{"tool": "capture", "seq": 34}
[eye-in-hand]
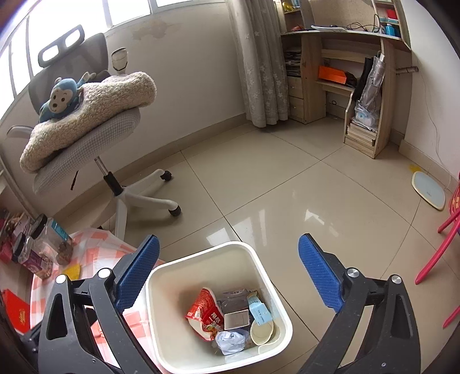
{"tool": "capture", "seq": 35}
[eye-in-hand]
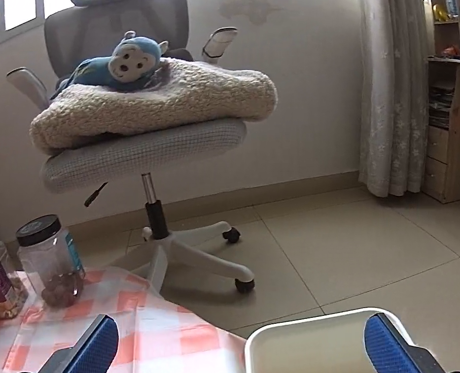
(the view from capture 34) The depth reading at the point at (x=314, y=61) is 36.3 inches.
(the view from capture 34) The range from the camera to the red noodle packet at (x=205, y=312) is 12.6 inches.
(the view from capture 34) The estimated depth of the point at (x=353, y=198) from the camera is 25.1 inches.
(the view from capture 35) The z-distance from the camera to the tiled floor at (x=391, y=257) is 36.2 inches.
